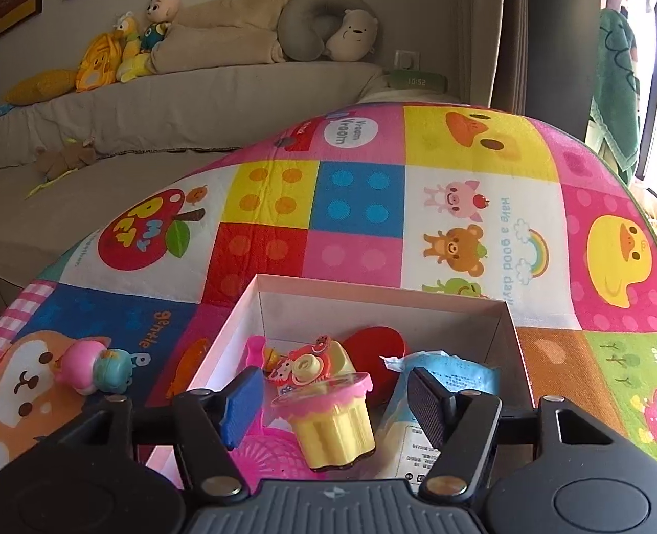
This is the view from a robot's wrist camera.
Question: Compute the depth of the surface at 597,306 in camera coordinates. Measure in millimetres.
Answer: The camera is 356 millimetres from the surface at 597,306.

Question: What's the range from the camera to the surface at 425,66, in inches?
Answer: Close to 43.6 inches.

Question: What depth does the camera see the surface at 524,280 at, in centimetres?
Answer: It's about 37.3 centimetres away.

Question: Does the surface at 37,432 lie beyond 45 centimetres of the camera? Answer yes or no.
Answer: no

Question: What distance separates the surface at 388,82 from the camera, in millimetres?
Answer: Its depth is about 932 millimetres.

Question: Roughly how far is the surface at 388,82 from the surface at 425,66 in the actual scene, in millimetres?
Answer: Close to 286 millimetres.

